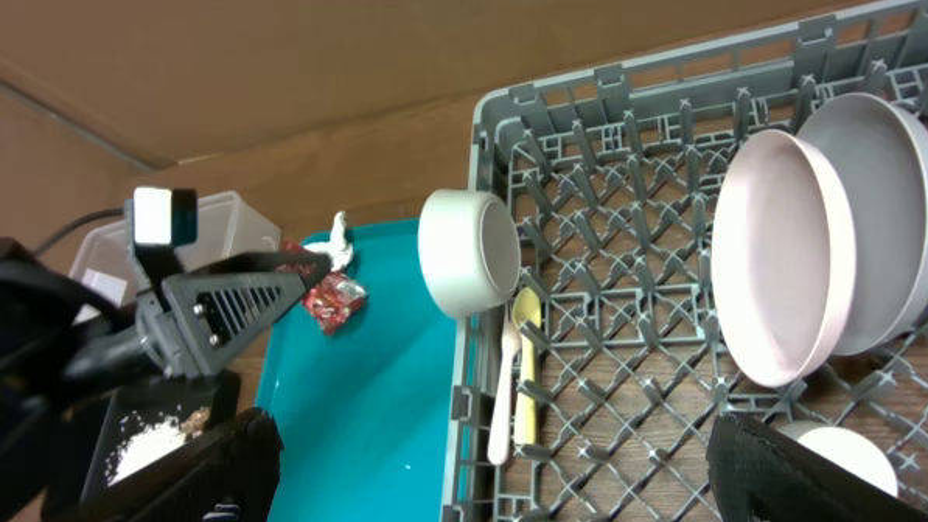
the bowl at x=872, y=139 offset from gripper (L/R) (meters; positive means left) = -0.254
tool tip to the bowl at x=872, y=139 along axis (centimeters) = 26.8
